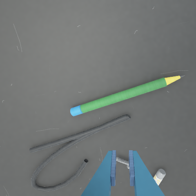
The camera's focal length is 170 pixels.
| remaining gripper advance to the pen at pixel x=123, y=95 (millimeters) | 79 |
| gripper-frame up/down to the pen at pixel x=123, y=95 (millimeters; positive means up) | 7 |
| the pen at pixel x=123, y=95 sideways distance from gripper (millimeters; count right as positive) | 2 |
